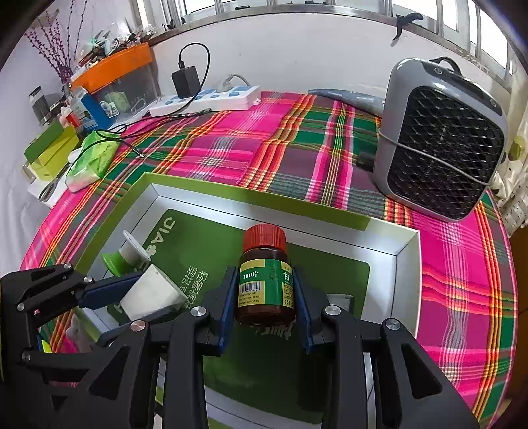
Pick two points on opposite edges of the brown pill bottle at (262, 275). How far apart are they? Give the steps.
True span: about 2.8 cm
Edges: (239, 275), (292, 275)
Span in the image = 292 - 239 = 53 px
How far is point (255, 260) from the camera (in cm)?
10.5
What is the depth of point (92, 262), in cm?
13.1
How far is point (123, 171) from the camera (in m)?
0.249
